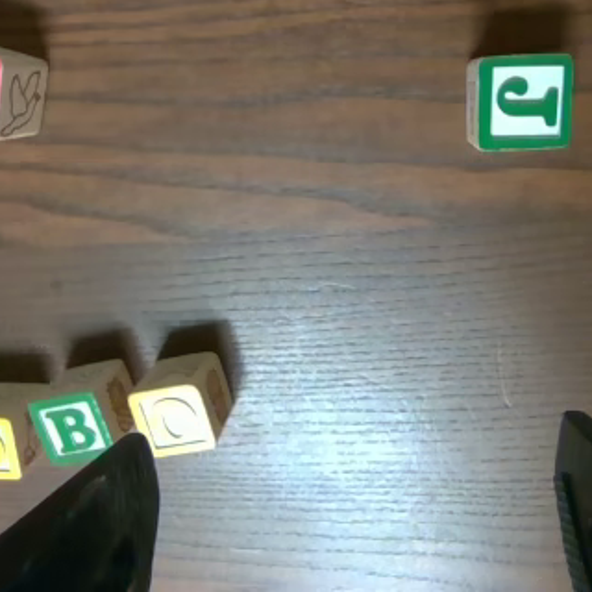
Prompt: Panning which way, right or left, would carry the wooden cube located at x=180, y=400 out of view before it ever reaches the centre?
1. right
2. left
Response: 1

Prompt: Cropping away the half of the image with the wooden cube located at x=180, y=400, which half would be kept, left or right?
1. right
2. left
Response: 1

